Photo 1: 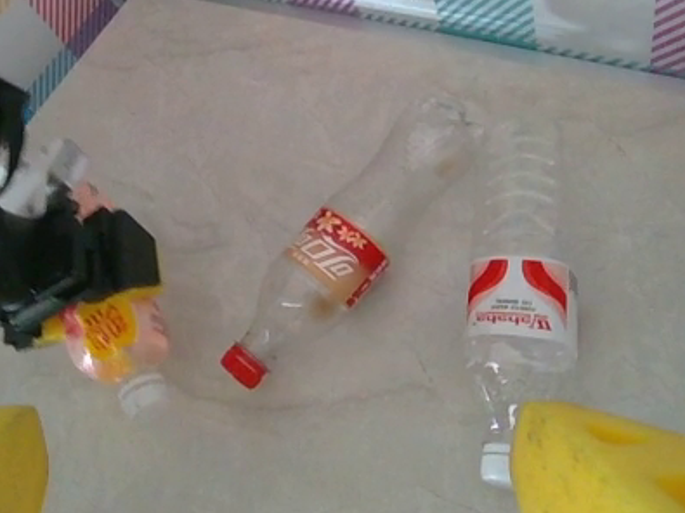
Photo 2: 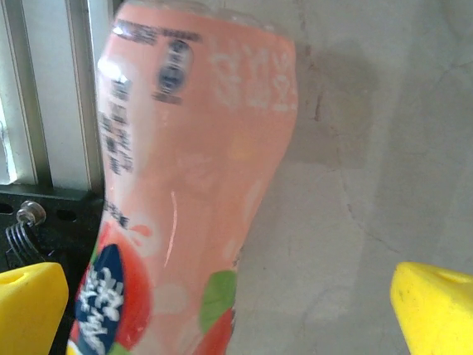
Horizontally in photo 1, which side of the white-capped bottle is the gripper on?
Left
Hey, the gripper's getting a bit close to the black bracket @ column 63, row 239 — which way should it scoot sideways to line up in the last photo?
Left
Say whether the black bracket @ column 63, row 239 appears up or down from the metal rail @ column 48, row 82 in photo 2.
Down
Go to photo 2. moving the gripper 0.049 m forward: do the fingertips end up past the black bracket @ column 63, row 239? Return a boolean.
False
